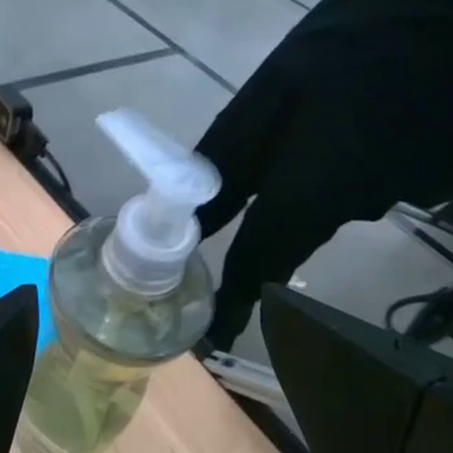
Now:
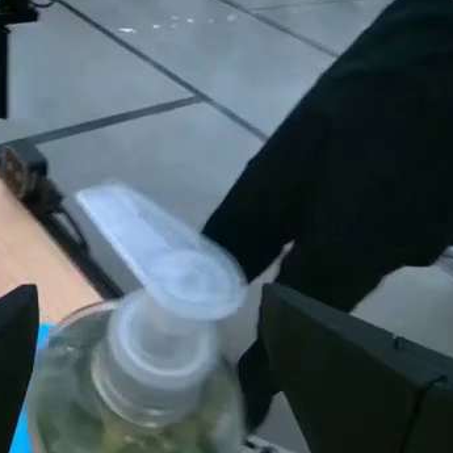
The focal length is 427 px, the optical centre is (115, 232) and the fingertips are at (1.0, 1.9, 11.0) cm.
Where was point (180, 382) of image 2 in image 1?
[171, 256]
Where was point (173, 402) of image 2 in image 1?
[164, 273]
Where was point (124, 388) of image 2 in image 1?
[129, 263]
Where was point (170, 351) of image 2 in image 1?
[164, 236]
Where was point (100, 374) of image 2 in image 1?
[110, 259]
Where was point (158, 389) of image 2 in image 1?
[155, 261]
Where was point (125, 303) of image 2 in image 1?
[128, 204]
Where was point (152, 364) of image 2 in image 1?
[152, 244]
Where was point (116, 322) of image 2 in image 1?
[123, 216]
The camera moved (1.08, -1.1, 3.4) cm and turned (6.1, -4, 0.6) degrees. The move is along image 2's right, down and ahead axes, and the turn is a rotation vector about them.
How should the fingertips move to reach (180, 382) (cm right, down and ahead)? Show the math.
Same point in image 1: (171, 256)
Lens distortion: small
Without the rotation = (171, 256) rotated by (-6.1, 4, -0.6) degrees = (203, 302)
Parallax in y = 302 - 382 = -80 px
Pixels from centre = 302 - 232 = 70 px
Depth = (focal length · move down - pixels from centre · move ahead) / parallax = (427 · (-1.1) - 70 · 3.4) / (-80) = (-469.7 - 238) / (-80) = -707.7 / (-80) = 8.8 cm
Right of the camera = (x - centre x) · depth / focal length = (180 - 115) · 8.8 / 427 = 1.3 cm
Down from the camera = (y - centre y) · depth / focal length = (382 - 232) · 8.8 / 427 = 3.1 cm
Offset = (right, down, depth) - fingertips = (1.3, 3.1, 8.8) - (1.0, 1.9, 11.0) = (0.3, 1.2, -2.2) cm
Is that point where the fingertips would close? yes
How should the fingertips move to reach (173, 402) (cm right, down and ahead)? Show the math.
Same point in image 1: (164, 273)
Lens distortion: small
Without the rotation = (164, 273) rotated by (-6.1, 4, -0.6) degrees = (196, 320)
Parallax in y = 320 - 402 = -82 px
Pixels from centre = 320 - 232 = 88 px
Depth = (focal length · move down - pixels from centre · move ahead) / parallax = (427 · (-1.1) - 88 · 3.4) / (-82) = (-469.7 - 299.2) / (-82) = -768.9 / (-82) = 9.4 cm
Right of the camera = (x - centre x) · depth / focal length = (173 - 115) · 9.4 / 427 = 1.3 cm
Down from the camera = (y - centre y) · depth / focal length = (402 - 232) · 9.4 / 427 = 3.7 cm
Offset = (right, down, depth) - fingertips = (1.3, 3.7, 9.4) - (1.0, 1.9, 11.0) = (0.3, 1.8, -1.6) cm
Is that point where the fingertips would close? maybe
